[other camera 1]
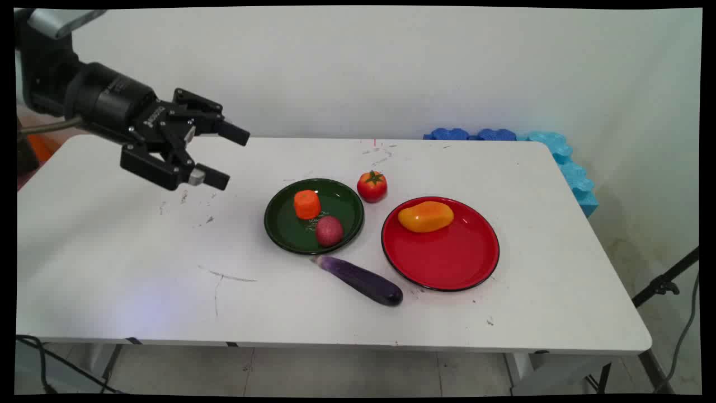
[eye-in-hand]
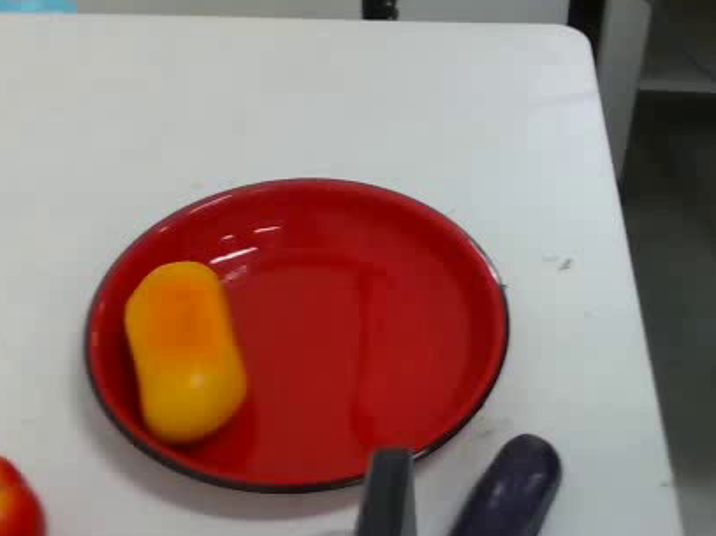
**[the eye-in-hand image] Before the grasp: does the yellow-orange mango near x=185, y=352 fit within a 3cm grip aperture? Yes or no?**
no

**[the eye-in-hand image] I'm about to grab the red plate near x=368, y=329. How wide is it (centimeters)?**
Something like 23.4cm.

